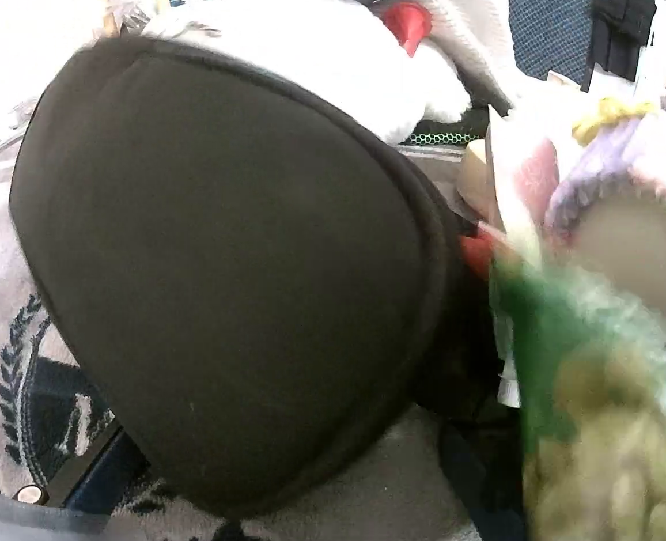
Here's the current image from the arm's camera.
So how far away from us is point (389,490) in this picture, in metres?
0.095 m
Tell me the distance from the viewpoint to the black padded case @ (222,273). Measure in metres.
0.083 m
For this image, determine the depth of point (370,498). Measure in metres.
0.094 m
what's the real distance the black padded case @ (222,273) to point (370,498)
Measure in metres.
0.080 m
